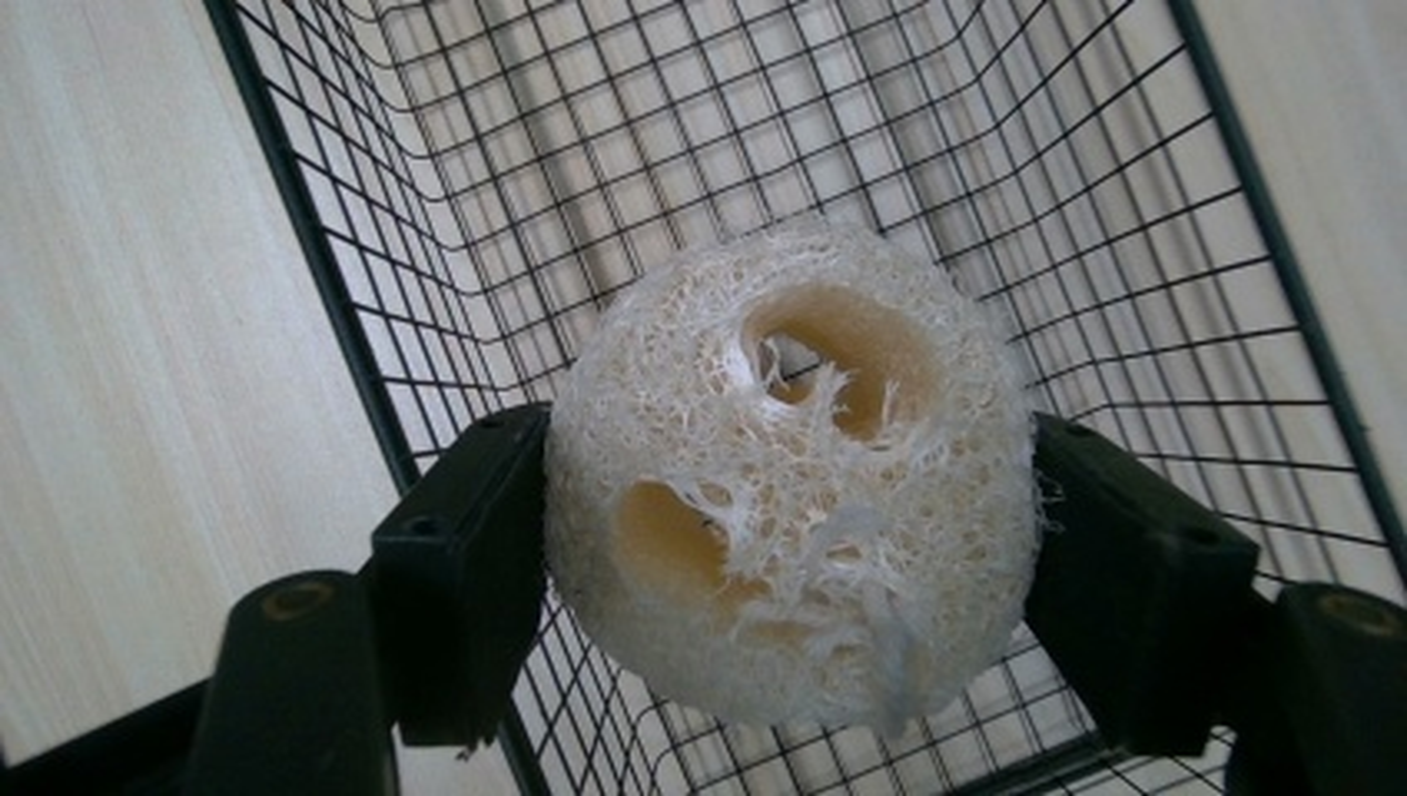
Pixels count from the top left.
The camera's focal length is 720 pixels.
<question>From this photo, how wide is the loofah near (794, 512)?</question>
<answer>Maybe 52 millimeters.</answer>
